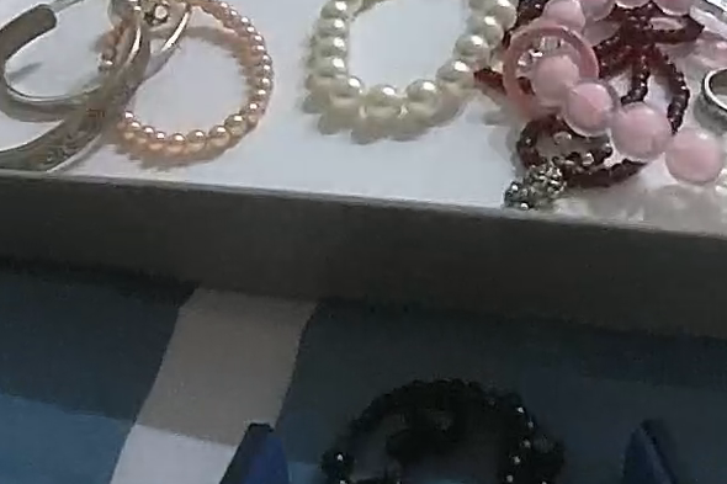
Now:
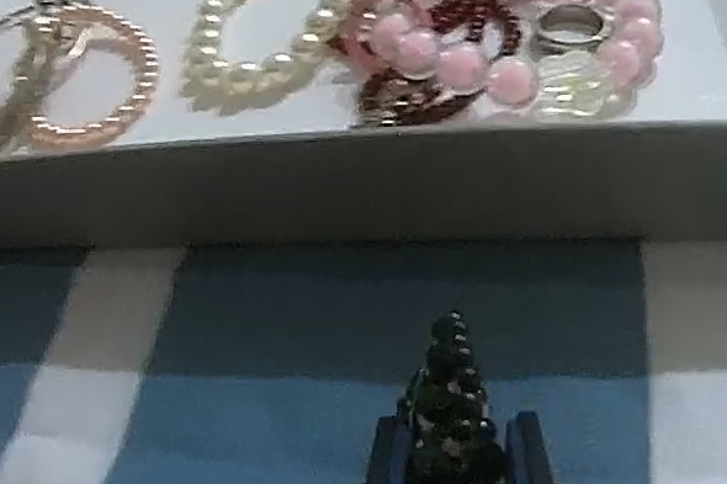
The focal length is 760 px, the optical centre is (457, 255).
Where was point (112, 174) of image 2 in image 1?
[251, 218]
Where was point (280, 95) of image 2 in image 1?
[420, 128]
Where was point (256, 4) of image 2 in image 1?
[385, 13]
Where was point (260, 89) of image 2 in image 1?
[399, 118]
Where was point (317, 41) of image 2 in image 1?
[466, 71]
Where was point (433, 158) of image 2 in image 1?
[647, 255]
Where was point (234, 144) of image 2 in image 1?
[418, 210]
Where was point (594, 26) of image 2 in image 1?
out of view
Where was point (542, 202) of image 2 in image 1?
out of view
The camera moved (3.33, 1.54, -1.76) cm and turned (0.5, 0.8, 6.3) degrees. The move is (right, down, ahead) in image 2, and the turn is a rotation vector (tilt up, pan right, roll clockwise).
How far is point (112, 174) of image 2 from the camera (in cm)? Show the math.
Same point in image 1: (251, 218)
Lens distortion: too large to triangulate
Estimated depth ≈ 14.4 cm
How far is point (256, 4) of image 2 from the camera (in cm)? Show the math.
Same point in image 1: (385, 13)
Lens distortion: too large to triangulate
Estimated depth ≈ 23.2 cm
